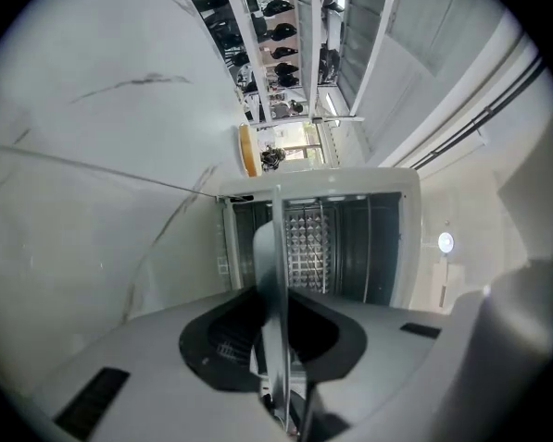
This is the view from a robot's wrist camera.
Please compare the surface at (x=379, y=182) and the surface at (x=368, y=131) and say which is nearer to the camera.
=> The surface at (x=379, y=182)
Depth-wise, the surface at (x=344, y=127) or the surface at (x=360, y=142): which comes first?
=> The surface at (x=360, y=142)
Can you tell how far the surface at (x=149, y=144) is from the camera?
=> About 3.1 inches
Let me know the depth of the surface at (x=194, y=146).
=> About 5.5 inches
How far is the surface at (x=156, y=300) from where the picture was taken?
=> About 3.1 inches
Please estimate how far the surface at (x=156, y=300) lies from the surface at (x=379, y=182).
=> About 9.7 inches
